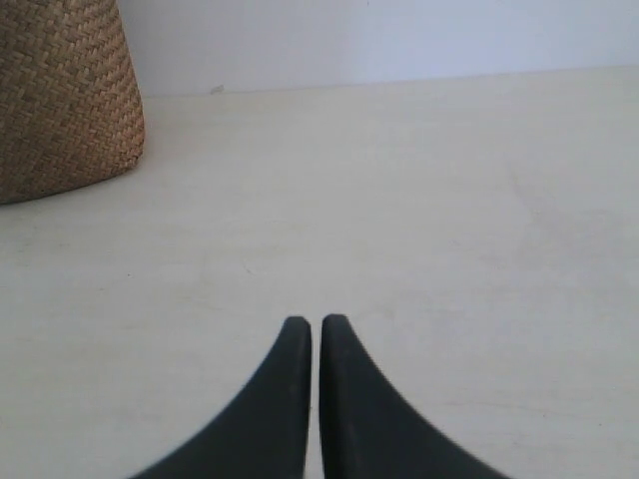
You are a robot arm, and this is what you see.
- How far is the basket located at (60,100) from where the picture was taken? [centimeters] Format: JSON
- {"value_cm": 44.3}
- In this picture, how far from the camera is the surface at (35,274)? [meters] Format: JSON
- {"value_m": 0.401}
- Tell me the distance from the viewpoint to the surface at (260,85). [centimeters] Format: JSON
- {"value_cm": 65.4}
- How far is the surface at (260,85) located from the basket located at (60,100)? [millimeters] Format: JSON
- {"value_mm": 270}
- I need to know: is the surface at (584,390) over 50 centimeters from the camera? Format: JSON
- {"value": false}
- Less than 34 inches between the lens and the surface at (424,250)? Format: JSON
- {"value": true}
